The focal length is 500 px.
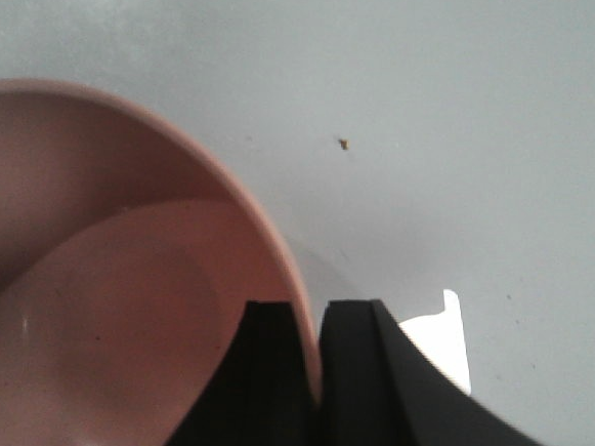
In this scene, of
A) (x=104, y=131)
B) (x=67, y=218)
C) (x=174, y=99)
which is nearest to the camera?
(x=104, y=131)

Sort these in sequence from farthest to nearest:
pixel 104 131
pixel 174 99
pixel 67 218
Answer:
pixel 174 99 → pixel 67 218 → pixel 104 131

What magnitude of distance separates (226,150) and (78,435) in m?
0.101

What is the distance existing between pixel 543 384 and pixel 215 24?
0.176 metres

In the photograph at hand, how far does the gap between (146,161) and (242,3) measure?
0.071m

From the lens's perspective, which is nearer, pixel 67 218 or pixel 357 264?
pixel 67 218

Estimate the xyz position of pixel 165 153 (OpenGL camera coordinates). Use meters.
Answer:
(-0.040, 0.021, -0.152)

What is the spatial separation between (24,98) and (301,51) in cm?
9.4

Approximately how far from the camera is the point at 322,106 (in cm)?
18.0

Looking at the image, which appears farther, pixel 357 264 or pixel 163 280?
pixel 357 264

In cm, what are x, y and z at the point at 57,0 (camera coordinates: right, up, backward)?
(-8.5, 7.9, -17.9)

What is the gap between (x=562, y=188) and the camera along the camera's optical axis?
0.601 ft

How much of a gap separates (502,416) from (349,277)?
0.075 meters

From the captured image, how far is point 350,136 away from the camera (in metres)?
0.181

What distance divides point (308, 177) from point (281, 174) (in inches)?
0.40

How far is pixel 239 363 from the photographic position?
8.8cm

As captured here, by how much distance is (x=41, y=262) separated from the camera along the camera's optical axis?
0.160 metres

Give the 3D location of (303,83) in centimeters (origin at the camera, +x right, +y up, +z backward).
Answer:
(0.2, 5.0, -18.0)

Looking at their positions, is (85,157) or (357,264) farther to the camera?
(357,264)

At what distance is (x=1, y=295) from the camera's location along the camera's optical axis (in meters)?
0.157

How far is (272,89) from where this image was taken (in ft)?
0.589

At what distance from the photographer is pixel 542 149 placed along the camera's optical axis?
183 millimetres

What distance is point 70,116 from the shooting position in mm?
125
